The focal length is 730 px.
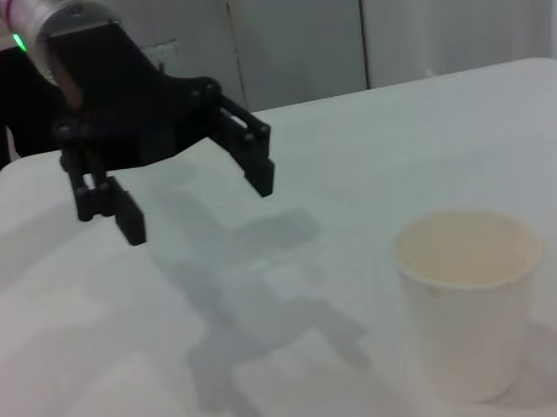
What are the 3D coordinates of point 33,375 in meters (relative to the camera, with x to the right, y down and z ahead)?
(-0.150, 0.102, 0.459)

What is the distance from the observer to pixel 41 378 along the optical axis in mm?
454

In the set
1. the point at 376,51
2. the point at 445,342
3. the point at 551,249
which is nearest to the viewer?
the point at 445,342

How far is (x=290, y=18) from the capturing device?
4.838ft

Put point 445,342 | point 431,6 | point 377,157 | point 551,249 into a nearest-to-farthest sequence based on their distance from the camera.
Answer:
1. point 445,342
2. point 551,249
3. point 377,157
4. point 431,6

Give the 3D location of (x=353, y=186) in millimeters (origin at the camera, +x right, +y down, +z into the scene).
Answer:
(63, -18, 618)

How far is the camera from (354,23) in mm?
1490

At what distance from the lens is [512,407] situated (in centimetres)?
39.4

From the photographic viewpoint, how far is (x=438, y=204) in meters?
0.58

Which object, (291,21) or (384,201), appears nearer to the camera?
(384,201)

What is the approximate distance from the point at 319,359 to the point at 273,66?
1.15 meters

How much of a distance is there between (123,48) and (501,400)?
0.910 feet

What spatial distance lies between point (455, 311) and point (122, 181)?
39.1cm

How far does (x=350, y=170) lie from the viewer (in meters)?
0.64

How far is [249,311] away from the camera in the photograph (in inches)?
19.14

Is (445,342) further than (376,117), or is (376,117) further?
(376,117)

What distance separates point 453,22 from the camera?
1.07 m

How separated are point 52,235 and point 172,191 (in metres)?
0.11

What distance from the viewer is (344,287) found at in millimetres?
498

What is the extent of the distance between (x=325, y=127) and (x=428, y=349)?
0.38 meters

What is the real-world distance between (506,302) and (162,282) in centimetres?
25.6

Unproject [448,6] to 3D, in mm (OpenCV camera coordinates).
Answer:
(247, -294, 1066)

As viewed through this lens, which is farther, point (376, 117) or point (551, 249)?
point (376, 117)
